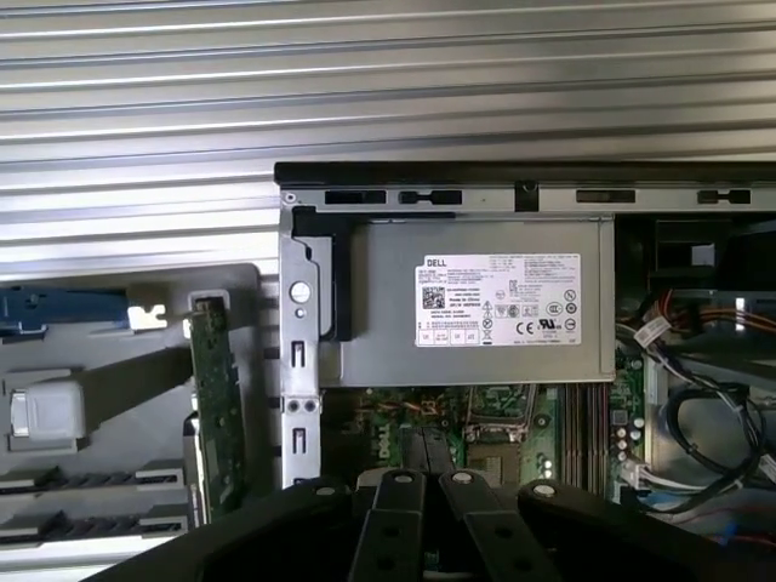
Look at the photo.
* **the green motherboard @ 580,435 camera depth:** 367 mm.
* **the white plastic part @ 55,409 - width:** 29 mm.
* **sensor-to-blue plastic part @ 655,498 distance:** 345 mm.
